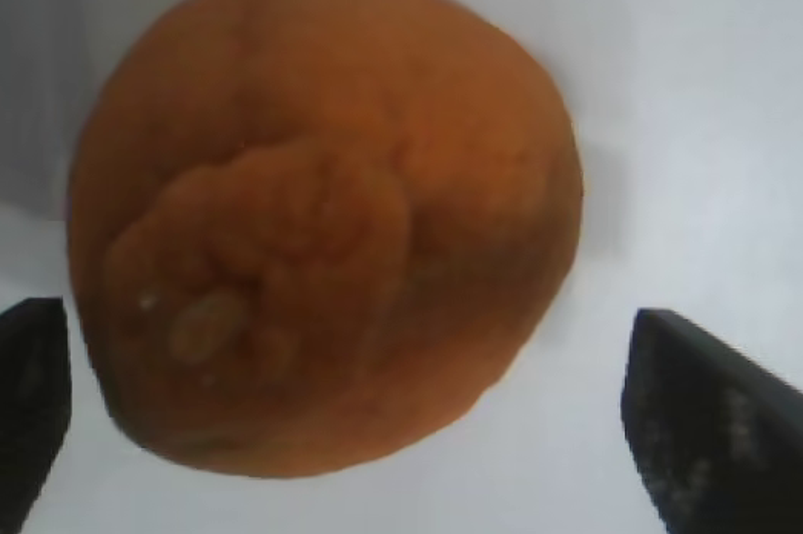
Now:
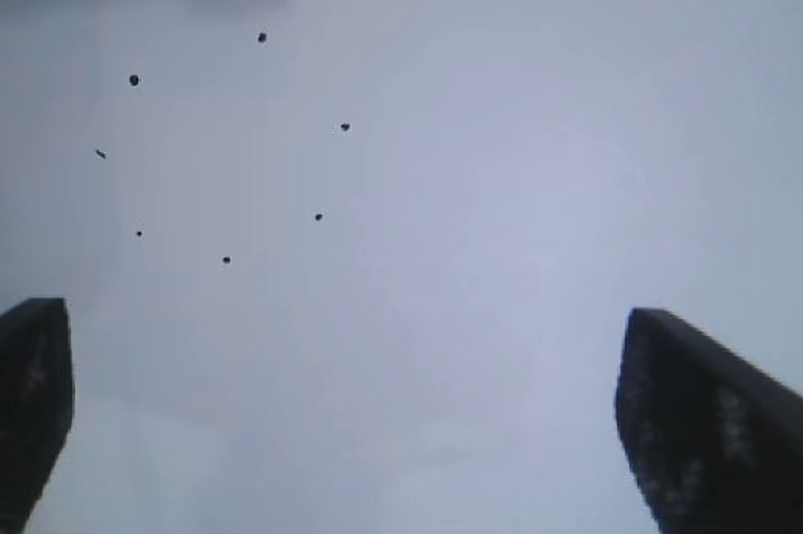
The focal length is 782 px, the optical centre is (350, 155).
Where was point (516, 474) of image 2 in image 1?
out of view
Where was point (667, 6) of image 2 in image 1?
out of view
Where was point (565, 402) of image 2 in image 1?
out of view
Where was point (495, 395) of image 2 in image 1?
out of view
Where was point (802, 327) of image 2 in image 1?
out of view
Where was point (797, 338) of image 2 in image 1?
out of view
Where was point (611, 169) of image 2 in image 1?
out of view
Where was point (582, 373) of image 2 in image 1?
out of view
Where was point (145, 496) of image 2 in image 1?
out of view
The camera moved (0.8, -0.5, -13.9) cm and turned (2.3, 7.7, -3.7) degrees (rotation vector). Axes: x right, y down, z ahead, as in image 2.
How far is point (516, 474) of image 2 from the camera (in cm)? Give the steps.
In image 1: out of view, so can't triangulate
Estimated depth: about 31.2 cm
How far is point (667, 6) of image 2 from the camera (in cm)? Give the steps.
In image 1: out of view, so can't triangulate
Estimated depth: about 28.3 cm
